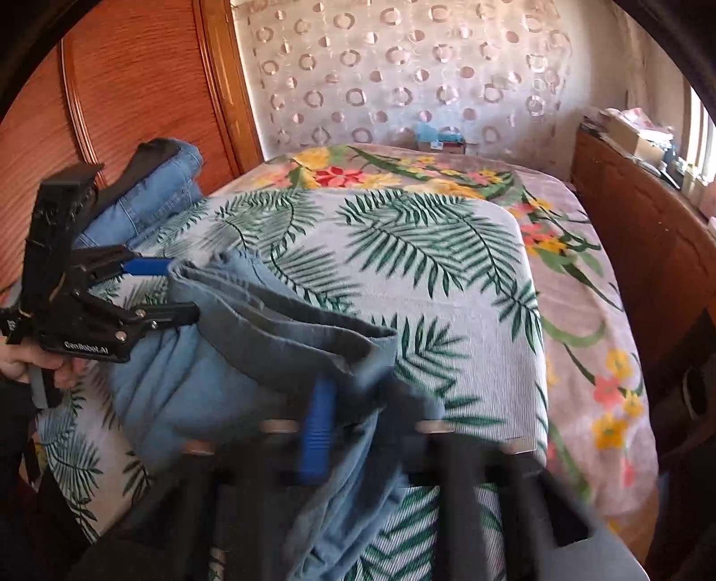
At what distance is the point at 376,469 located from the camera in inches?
4.55

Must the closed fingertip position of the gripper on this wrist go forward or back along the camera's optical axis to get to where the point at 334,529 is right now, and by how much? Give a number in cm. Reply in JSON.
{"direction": "back", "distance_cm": 3.5}

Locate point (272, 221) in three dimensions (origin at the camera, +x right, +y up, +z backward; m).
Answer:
(-0.100, 0.104, -0.311)

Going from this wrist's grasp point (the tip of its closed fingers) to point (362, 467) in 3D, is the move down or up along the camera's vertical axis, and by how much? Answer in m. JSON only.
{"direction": "down", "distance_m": 0.040}

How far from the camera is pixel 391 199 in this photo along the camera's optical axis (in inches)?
12.36

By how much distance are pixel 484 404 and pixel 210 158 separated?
138.0cm

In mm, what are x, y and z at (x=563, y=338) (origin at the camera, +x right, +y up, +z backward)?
(418, -63, -441)

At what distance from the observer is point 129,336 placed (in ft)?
0.411

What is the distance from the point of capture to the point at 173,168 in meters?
0.318

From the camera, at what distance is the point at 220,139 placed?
40.86 inches

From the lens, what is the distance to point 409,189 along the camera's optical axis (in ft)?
2.983

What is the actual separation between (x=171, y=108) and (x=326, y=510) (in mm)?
1319

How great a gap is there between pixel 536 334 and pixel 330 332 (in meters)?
0.141

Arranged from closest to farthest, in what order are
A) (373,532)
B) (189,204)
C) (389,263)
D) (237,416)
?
(373,532) → (237,416) → (389,263) → (189,204)

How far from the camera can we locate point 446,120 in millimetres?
1478

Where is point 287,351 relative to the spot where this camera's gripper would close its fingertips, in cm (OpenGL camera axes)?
(-3.8, 1.3, -1.7)

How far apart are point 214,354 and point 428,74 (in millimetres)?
1985

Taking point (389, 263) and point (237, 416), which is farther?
point (389, 263)

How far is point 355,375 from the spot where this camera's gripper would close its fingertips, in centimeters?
0.4

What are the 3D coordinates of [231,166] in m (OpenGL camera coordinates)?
(-0.628, 0.713, -1.161)

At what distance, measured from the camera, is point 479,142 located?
4.889 ft

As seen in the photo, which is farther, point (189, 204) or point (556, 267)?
point (556, 267)

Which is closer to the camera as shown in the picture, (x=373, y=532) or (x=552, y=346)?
(x=373, y=532)

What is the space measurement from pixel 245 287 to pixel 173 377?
0.276ft

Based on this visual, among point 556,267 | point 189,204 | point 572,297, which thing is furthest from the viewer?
point 556,267

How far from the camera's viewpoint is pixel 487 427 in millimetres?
129

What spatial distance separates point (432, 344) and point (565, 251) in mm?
716
